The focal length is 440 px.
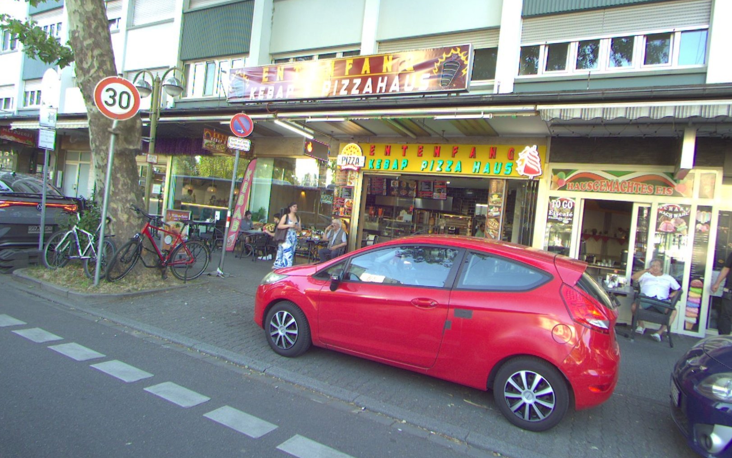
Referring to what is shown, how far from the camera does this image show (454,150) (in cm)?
993

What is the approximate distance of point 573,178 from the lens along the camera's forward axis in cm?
880

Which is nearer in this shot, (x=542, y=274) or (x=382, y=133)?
(x=542, y=274)

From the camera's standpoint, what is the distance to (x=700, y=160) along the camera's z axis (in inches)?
308

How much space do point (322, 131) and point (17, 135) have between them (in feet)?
48.1

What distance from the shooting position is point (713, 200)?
7723 mm

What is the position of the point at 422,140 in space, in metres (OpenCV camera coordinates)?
(1.32, -2.00, 10.41)

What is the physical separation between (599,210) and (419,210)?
608 centimetres

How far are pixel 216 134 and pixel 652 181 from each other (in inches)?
392

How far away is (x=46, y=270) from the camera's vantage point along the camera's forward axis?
7.17 metres

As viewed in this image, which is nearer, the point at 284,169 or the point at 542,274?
the point at 542,274

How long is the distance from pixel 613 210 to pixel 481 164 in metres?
5.19

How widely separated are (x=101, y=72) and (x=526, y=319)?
21.7ft

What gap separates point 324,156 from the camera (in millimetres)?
10938

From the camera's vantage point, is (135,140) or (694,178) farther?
(694,178)

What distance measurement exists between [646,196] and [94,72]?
9.41m

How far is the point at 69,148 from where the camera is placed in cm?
1794

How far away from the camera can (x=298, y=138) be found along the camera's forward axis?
1219 cm

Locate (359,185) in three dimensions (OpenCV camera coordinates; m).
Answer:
(-0.16, -1.05, 11.22)

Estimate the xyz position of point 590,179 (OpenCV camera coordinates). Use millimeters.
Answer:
(4329, -920, 8616)

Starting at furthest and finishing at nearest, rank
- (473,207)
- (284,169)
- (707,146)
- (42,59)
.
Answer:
(473,207), (284,169), (707,146), (42,59)

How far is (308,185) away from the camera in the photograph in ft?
40.2

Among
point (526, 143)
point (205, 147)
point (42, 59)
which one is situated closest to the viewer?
point (42, 59)
